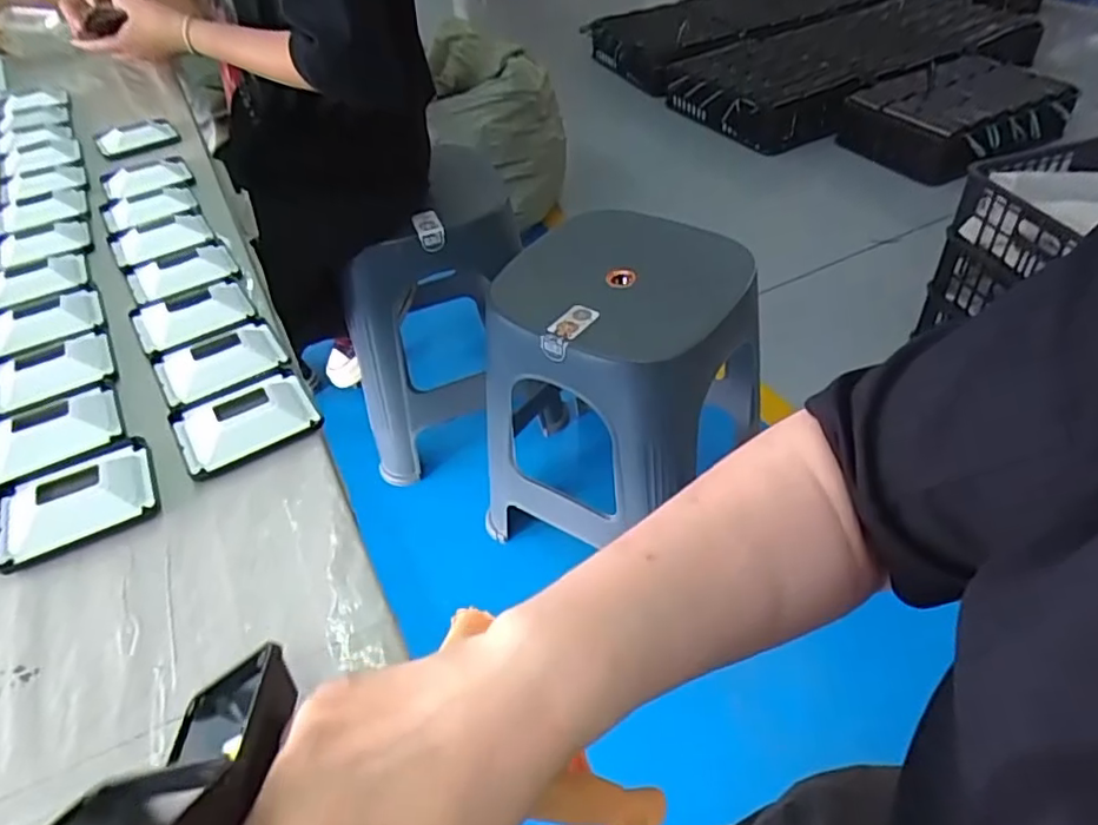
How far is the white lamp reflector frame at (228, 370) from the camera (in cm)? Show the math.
Opposite edges: (160, 386), (277, 341)
Actual size ≈ 8.2 cm
Size in pixels = √((277 - 160)² + (386 - 341)²) = 125 px
Focal length ≈ 700 px
Distance = focal length × actual size / size in pixels = 700 × 8.2 / 125 = 45.9 cm
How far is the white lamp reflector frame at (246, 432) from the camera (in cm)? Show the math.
Opposite edges: (180, 450), (310, 395)
Actual size ≈ 8.4 cm
Size in pixels = √((310 - 180)² + (450 - 395)²) = 141 px
Distance = focal length × actual size / size in pixels = 700 × 8.4 / 141 = 41.7 cm
